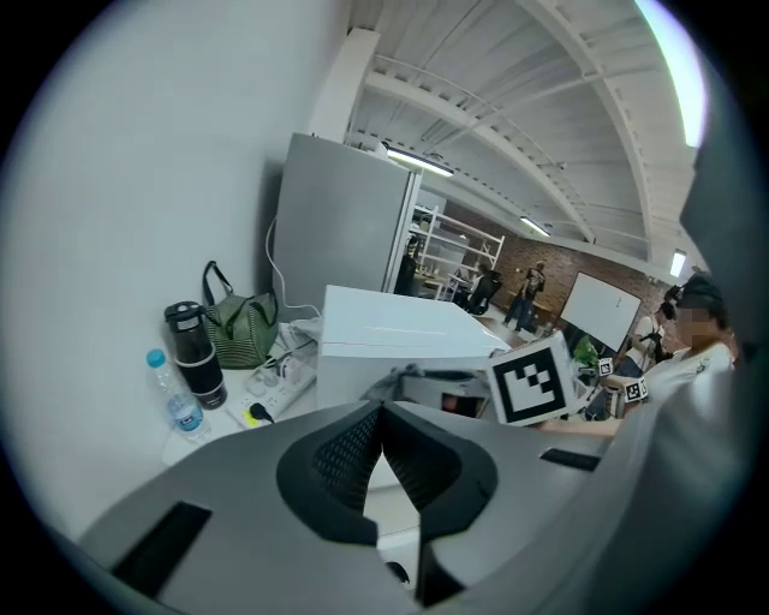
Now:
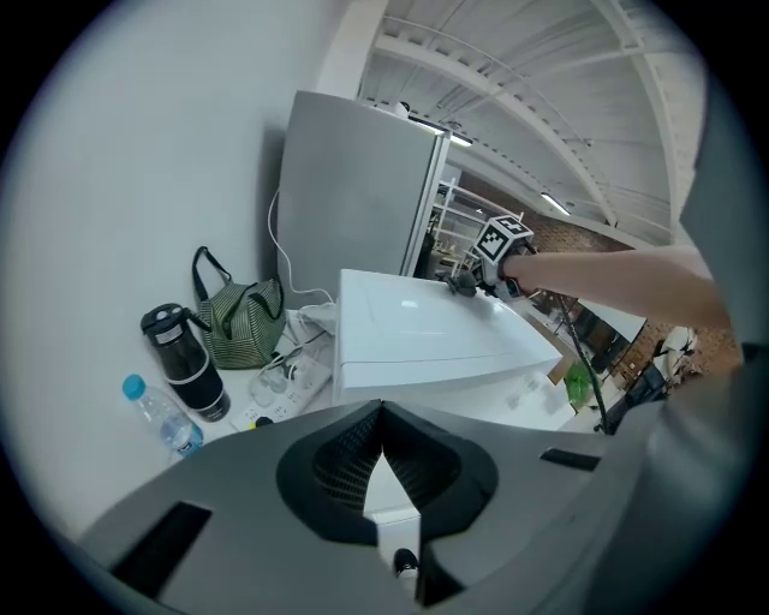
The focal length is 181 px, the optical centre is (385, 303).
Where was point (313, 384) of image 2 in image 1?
[300, 381]
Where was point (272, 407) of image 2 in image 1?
[264, 397]
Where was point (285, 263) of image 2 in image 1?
[279, 281]
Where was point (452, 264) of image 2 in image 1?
[436, 287]
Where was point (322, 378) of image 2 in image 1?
[309, 376]
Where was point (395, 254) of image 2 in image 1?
[376, 276]
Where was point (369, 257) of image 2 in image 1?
[353, 278]
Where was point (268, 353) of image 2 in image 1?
[263, 355]
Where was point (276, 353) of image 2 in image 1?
[270, 356]
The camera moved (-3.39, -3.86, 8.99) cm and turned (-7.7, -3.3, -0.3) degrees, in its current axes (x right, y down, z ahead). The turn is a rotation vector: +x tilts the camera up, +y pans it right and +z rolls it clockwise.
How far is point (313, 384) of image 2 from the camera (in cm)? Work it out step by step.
In image 1: (300, 381)
Lens distortion: too large to triangulate
Estimated depth ≈ 35.6 cm
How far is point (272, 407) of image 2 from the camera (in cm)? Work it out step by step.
In image 1: (264, 397)
Lens distortion: too large to triangulate
Estimated depth ≈ 29.4 cm
